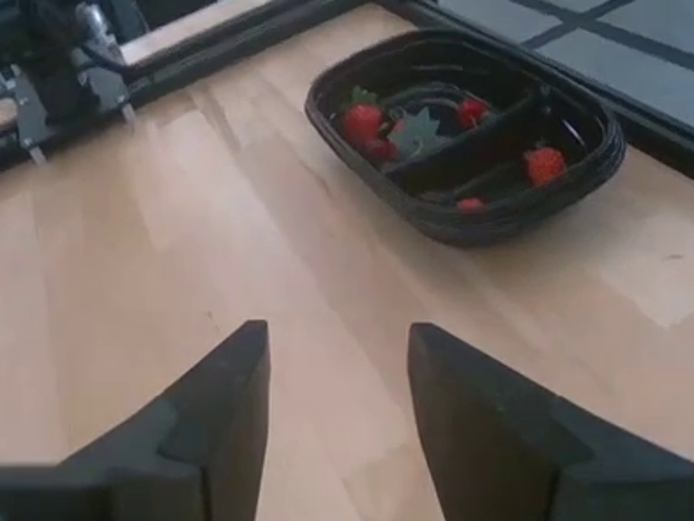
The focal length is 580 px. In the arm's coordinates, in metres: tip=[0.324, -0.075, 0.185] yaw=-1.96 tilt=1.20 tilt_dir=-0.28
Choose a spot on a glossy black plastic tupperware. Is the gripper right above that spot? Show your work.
Glossy black plastic tupperware: at (479, 147)
Spot straight below the gripper: below the picture
Error right in the picture ≈ 0.078 m
Error up in the picture ≈ 0.279 m
Picture right, in the arm's axes = (cos(yaw), sin(yaw)) = (cos(-1.96), sin(-1.96)) = (-0.379, -0.925)
Picture up, in the arm's axes = (-sin(yaw), cos(yaw)) = (0.925, -0.379)
Move = error right × picture right + error up × picture up = 0.078 × (-0.379, -0.925) + 0.279 × (0.925, -0.379) = (0.229, -0.178) m
Goal = tip + move = (0.324, -0.075) + (0.229, -0.178) = (0.553, -0.253) m
Length of the move = √(0.229² + (-0.178)²) = 0.290 m
Lined up (within 0.02 m)? 0.290 ≥ 0.02, so no
